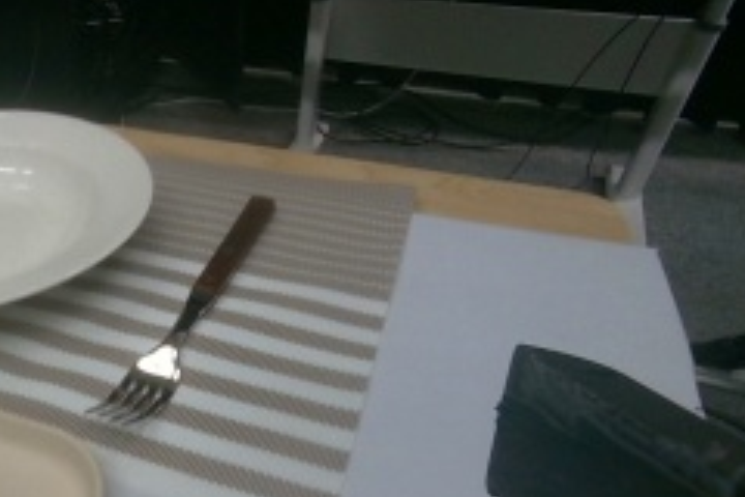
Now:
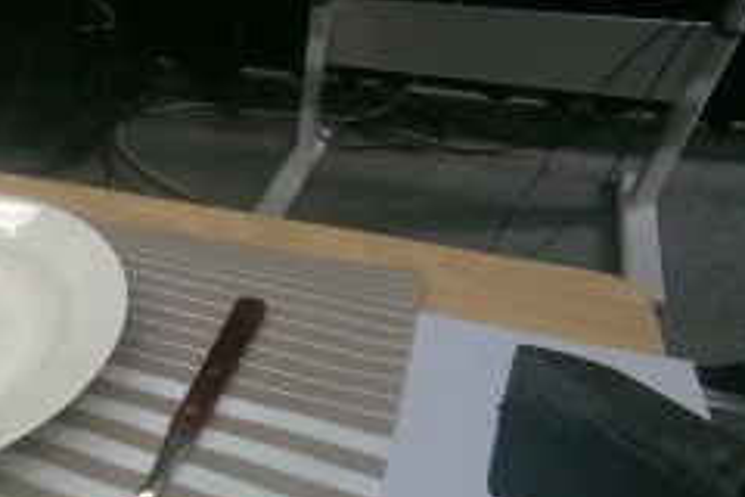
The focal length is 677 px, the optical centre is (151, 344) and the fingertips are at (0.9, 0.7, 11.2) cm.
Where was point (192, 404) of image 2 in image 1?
[209, 274]
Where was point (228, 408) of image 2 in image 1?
[242, 281]
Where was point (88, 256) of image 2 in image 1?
[117, 161]
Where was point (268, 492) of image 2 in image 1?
[279, 340]
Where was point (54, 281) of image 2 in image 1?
[86, 180]
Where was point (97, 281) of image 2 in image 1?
[125, 180]
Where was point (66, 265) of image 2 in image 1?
[97, 169]
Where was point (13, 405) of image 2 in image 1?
[48, 270]
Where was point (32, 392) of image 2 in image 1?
[65, 261]
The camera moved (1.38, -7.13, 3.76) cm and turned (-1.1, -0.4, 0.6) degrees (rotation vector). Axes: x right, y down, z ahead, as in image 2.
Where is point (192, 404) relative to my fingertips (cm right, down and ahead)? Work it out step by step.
Same point in image 1: (209, 274)
Lens distortion: small
Without the rotation = (209, 274) rotated by (1.1, 0.4, -0.6) degrees = (213, 260)
Parallax in y = 260 − 404 = -144 px
Pixels from centre = 260 − 344 = -84 px
Depth = (focal length × move down − pixels from centre × move ahead) / parallax = (677 × (-7.13) − (-84) × 3.76) / (-144) = (-4827.01 − (-315.84)) / (-144) = -4511.17 / (-144) = 31.3 cm
Right of the camera = (x − centre x) × depth / focal length = (192 − 151) × 31.3 / 677 = 1.9 cm
Down from the camera = (y − centre y) × depth / focal length = (404 − 344) × 31.3 / 677 = 2.8 cm
Offset = (right, down, depth) − fingertips = (1.9, 2.8, 31.3) − (0.9, 0.7, 11.2) = (1.0, 2.1, 20.1) cm
If I closed now, would that point be between the fingertips? no
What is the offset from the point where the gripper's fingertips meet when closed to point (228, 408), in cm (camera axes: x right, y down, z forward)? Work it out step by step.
Same point in image 1: (242, 281)
Lens distortion: small
Without the rotation = (242, 281) rotated by (1.1, 0.4, -0.6) degrees = (246, 267)
Parallax in y = 267 − 408 = -141 px
Pixels from centre = 267 − 344 = -77 px
Depth = (focal length × move down − pixels from centre × move ahead) / parallax = (677 × (-7.13) − (-77) × 3.76) / (-141) = (-4827.01 − (-289.52)) / (-141) = -4537.49 / (-141) = 32.2 cm
Right of the camera = (x − centre x) × depth / focal length = (228 − 151) × 32.2 / 677 = 3.7 cm
Down from the camera = (y − centre y) × depth / focal length = (408 − 344) × 32.2 / 677 = 3.0 cm
Offset = (right, down, depth) − fingertips = (3.7, 3.0, 32.2) − (0.9, 0.7, 11.2) = (2.8, 2.3, 21.0) cm
If I closed now, would that point be between the fingertips? no
